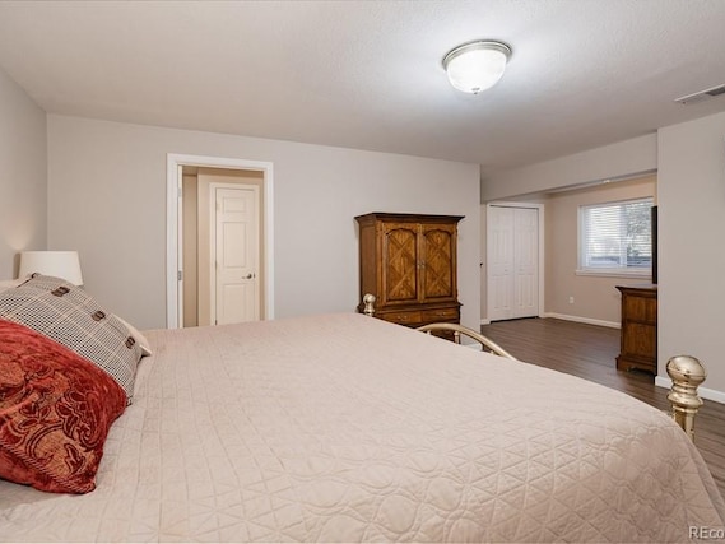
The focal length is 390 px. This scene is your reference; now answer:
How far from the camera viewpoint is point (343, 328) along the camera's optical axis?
7.55ft

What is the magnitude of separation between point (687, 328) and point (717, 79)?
205 cm

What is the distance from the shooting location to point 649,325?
13.0ft

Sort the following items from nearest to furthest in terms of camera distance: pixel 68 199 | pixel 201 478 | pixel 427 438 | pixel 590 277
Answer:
pixel 201 478 < pixel 427 438 < pixel 68 199 < pixel 590 277

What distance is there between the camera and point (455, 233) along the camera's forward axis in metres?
4.31

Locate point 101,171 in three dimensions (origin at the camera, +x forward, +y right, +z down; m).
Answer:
(3.22, -2.17, -0.84)

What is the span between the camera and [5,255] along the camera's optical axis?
2.39m

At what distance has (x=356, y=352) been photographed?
69.0 inches

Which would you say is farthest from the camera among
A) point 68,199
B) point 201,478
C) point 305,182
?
point 305,182

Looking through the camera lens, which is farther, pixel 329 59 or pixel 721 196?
pixel 721 196

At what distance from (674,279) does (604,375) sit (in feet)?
3.69

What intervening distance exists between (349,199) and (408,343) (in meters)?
2.59

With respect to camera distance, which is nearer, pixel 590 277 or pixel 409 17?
pixel 409 17

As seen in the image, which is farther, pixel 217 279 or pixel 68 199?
pixel 217 279

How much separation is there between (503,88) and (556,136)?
4.72 ft

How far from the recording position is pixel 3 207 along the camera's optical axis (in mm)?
2330

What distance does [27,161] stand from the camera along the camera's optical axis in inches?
105

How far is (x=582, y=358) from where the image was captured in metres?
4.52

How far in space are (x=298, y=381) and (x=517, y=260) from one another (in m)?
6.57

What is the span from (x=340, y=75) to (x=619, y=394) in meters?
2.24

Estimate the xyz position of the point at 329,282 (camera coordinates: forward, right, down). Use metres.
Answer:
(4.10, -0.35, 0.11)

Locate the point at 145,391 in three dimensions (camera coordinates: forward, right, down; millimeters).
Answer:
(1267, -708, 392)

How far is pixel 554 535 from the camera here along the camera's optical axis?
2.71ft
